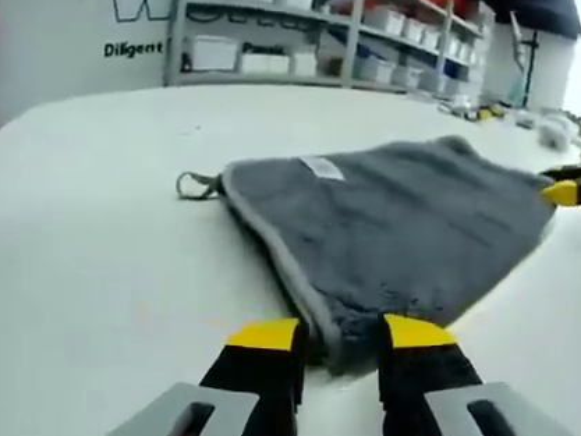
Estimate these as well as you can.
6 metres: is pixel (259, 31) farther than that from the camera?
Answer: Nope
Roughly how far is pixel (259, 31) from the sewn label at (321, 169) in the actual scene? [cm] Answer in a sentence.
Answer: The segment joining pixel (259, 31) and the sewn label at (321, 169) has a length of 281.1 centimetres.
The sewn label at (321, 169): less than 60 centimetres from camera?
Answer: Yep
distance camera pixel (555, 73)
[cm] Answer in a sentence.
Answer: Along the camera's viewing axis, pixel (555, 73) is 322.4 centimetres out.
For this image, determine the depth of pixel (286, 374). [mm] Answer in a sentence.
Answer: Looking through the camera, pixel (286, 374) is about 78 millimetres away.
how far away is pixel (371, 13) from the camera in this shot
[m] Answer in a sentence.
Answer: The distance from the camera to pixel (371, 13) is 2.490 metres.
